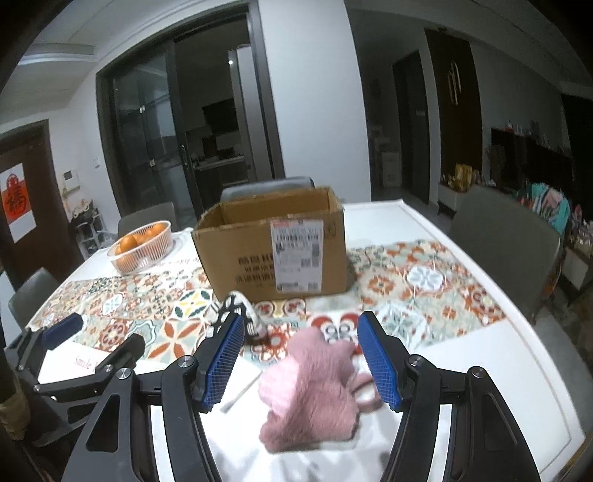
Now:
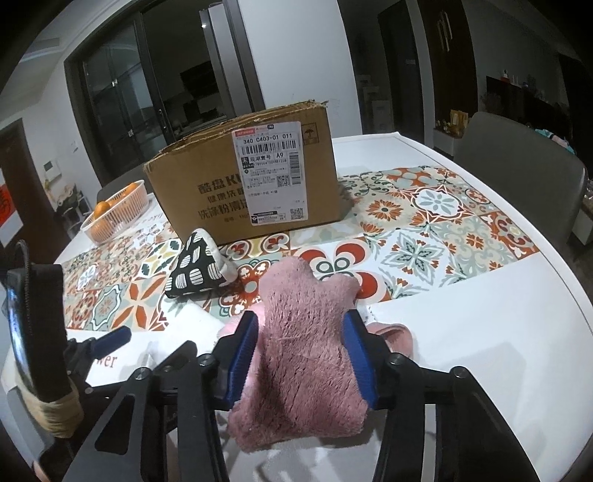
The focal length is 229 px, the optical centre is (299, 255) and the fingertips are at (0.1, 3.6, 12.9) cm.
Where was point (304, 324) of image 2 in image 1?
[320, 371]
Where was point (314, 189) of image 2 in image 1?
[328, 271]
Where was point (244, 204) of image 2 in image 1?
[273, 276]
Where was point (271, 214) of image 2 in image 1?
[292, 285]
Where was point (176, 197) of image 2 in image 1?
[218, 263]
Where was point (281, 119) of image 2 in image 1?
[309, 218]
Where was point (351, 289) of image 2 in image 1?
[350, 349]
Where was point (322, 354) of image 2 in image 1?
[330, 389]
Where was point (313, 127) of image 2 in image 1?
[333, 226]
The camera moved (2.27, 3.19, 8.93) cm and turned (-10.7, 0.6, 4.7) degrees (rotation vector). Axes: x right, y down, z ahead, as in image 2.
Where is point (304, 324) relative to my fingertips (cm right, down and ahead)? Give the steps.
Same point in image 1: (320, 371)
Lens distortion: too large to triangulate
Depth ~ 12.4 cm
Right of the camera = (x - centre x) * depth / focal length = (304 - 299) * 12.4 / 229 = 0.3 cm
Down from the camera = (y - centre y) * depth / focal length = (324 - 255) * 12.4 / 229 = 3.7 cm
From the fingertips = (right, down, depth) - fingertips = (0.3, 3.7, 12.4) - (0.1, 3.6, 12.9) = (0.2, 0.1, -0.5) cm
Between the fingers? yes
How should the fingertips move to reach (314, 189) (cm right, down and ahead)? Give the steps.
Same point in image 1: (328, 271)
Lens distortion: small
Corrected for the turn = (328, 271) rotated by (10.7, -0.6, -4.7) degrees = (325, 226)
Disparity in y = 226 - 189 = 37 px
Pixels from centre = 226 - 255 = -29 px
Depth = (focal length * move down - pixels from centre * move ahead) / disparity = (229 * 3.19 - (-29) * 8.93) / 37 = (730.51 - (-258.97)) / 37 = 989.48 / 37 = 26.7 cm
Right of the camera ~ 1.8 cm
Down from the camera ~ -8.0 cm
From the fingertips = (right, down, depth) - fingertips = (1.8, -8.0, 26.7) - (0.1, 3.6, 12.9) = (1.7, -11.6, 13.8) cm
Between the fingers? no
